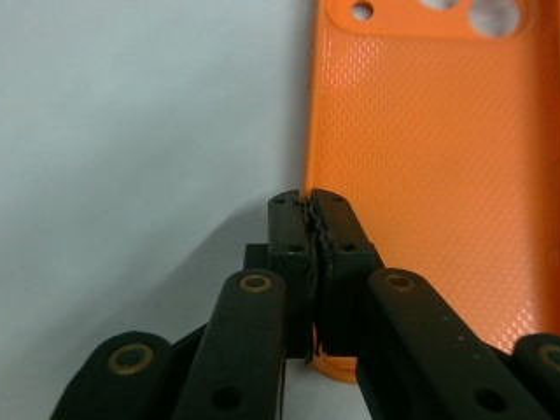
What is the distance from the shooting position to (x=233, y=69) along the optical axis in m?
0.125

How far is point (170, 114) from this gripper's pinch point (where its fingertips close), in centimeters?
5.6

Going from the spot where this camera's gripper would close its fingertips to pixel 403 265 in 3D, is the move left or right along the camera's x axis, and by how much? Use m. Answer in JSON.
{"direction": "right", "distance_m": 0.025}

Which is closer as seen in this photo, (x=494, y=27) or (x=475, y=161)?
(x=475, y=161)

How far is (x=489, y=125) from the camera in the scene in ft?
0.353

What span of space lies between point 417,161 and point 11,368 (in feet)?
0.404

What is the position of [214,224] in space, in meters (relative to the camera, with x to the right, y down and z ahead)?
(-0.019, 0.004, 0.112)

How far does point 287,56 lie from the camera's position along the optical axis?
0.127 meters

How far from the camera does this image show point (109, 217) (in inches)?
4.34

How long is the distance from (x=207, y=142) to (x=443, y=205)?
71 mm

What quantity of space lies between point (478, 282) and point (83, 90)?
12.8cm

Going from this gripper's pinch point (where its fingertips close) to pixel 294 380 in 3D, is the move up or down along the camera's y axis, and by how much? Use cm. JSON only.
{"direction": "down", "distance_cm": 3.8}

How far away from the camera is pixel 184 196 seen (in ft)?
0.372

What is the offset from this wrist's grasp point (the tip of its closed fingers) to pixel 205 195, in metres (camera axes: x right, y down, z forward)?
(-0.029, -0.012, 0.000)

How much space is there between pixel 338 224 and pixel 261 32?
8.1 cm

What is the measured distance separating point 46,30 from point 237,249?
9.7cm

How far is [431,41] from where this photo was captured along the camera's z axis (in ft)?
0.385

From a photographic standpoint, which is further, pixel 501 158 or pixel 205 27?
pixel 205 27

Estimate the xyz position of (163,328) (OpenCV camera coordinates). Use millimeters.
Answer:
(-32, 33, 104)

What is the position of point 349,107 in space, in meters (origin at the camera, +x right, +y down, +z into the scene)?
(0.020, -0.029, 0.110)

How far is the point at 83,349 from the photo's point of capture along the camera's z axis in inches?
4.00

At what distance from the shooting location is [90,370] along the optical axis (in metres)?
0.053

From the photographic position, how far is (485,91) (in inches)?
4.35

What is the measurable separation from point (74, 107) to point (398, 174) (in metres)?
0.100
